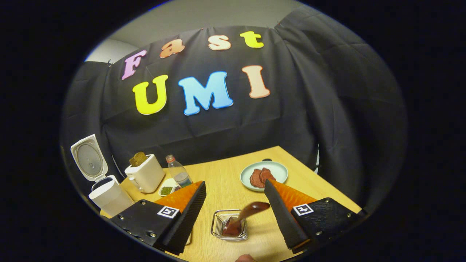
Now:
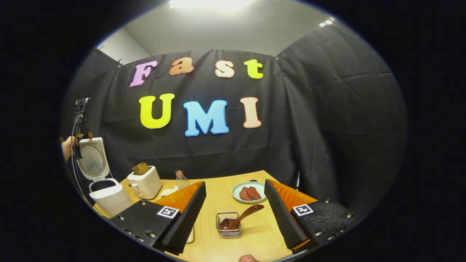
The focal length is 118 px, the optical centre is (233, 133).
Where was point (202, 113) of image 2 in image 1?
[200, 88]
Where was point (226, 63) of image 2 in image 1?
[220, 37]
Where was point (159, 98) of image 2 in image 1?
[152, 82]
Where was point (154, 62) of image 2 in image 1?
[143, 52]
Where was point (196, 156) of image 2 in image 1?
[200, 136]
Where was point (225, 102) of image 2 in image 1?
[224, 73]
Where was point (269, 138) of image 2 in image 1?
[281, 108]
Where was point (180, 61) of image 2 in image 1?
[170, 44]
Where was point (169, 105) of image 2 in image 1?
[163, 87]
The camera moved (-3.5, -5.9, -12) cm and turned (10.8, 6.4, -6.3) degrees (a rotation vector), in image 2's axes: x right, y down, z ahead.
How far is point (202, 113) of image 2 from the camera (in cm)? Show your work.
Match in image 1: (200, 88)
Lens distortion: too large to triangulate
Depth by eye: about 85.9 cm
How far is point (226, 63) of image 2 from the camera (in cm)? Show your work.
Match in image 1: (220, 37)
Lens distortion: too large to triangulate
Depth by eye: about 94.7 cm
